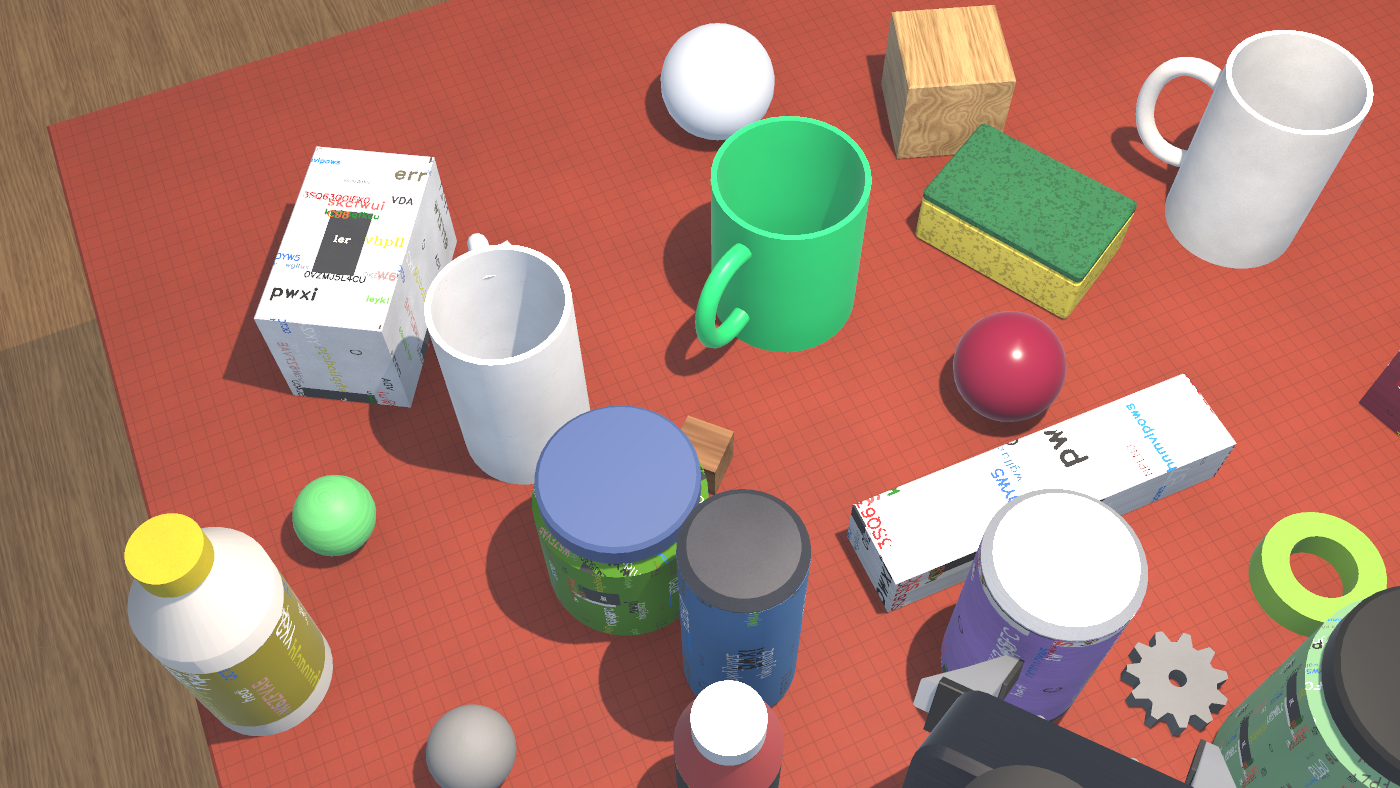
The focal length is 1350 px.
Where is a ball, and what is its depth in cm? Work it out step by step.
Location: (334, 515)
Endpoints: (292, 515), (375, 515)
Span in the image = 375 − 292 = 83 px
True span ≈ 3.9 cm
Distance from the camera = focal length × true span ÷ span in the image = 1350 × 3.9 ÷ 83 = 63.4 cm
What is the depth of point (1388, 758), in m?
0.474
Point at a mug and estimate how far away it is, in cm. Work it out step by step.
Location: (780, 270)
Endpoints: (772, 350), (797, 116)
Span in the image = √((797 − 772)² + (350 − 116)²) = 235 px
True span ≈ 12.4 cm
Distance from the camera = focal length × true span ÷ span in the image = 1350 × 12.4 ÷ 235 = 71.2 cm
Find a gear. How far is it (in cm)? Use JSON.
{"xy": [1170, 697], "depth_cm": 61.8}
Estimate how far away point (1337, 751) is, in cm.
49.3
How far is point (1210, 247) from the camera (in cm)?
75.0
